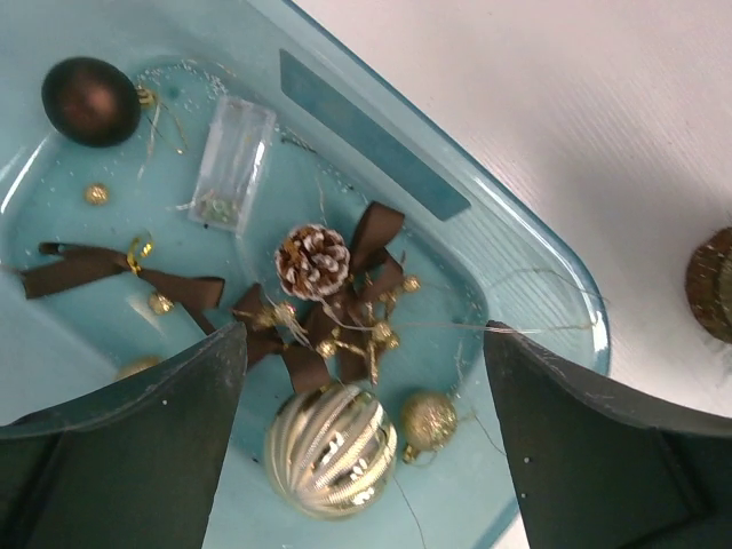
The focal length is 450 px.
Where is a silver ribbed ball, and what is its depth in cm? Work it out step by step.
Location: (332, 437)
Edge pixels: (267, 473), (395, 432)
Size in the image = √((395 - 267)² + (473 - 432)²) = 134 px
Real size ≈ 7.4 cm
Depth = focal length · real size / size in the image = 450 · 7.4 / 134 = 24.9 cm
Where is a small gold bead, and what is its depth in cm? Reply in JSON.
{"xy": [161, 305], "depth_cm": 27.5}
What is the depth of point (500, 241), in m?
0.242
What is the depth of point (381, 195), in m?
0.288
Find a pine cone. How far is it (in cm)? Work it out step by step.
Location: (313, 256)
Edge pixels: (312, 224), (312, 300)
Size in the image = 300 - 224 = 76 px
Real size ≈ 4.5 cm
Depth = focal length · real size / size in the image = 450 · 4.5 / 76 = 26.6 cm
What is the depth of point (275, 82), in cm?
24.7
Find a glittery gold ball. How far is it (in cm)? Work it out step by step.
Location: (428, 412)
Edge pixels: (423, 393), (436, 449)
Size in the image = √((436 - 423)² + (449 - 393)²) = 57 px
Real size ≈ 3.6 cm
Depth = focal length · real size / size in the image = 450 · 3.6 / 57 = 28.4 cm
